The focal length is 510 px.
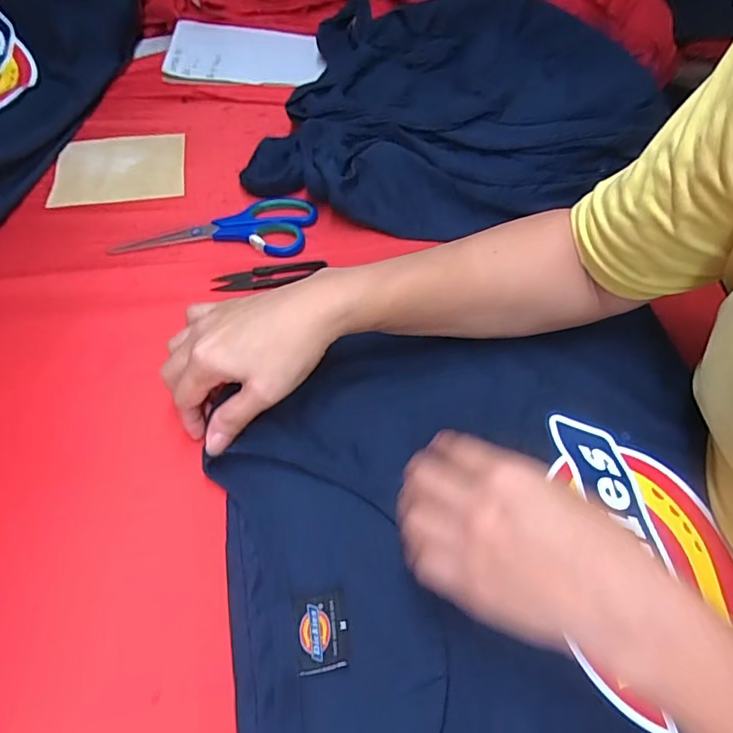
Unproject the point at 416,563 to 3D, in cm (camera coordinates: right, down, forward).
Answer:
(2.7, 10.4, 26.0)

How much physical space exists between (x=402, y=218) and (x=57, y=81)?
436 mm

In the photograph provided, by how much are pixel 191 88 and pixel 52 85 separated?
0.14m

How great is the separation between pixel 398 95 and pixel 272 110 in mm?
163

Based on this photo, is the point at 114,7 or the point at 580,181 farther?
the point at 114,7

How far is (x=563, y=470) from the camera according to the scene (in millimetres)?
342

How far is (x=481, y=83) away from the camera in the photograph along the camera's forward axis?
0.56 m

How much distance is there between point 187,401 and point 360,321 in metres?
0.12

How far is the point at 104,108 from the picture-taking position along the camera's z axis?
0.61 m

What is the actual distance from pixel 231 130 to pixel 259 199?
0.14 meters

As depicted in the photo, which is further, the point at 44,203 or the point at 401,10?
the point at 401,10

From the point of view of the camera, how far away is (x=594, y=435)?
361mm

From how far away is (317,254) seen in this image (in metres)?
0.48

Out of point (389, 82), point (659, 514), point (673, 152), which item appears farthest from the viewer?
point (389, 82)

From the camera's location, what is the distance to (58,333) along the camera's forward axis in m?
0.43

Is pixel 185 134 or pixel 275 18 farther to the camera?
pixel 275 18

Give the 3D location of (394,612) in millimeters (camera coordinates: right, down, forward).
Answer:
(18, 149, 298)

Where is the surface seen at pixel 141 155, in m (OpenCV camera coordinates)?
(-0.234, -0.220, 0.570)

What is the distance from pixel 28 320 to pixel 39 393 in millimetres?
70

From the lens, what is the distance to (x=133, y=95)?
63.3cm

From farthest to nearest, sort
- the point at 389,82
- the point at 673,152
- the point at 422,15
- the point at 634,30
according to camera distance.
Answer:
the point at 634,30
the point at 422,15
the point at 389,82
the point at 673,152

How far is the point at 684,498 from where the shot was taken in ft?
1.09

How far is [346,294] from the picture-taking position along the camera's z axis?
32.1cm
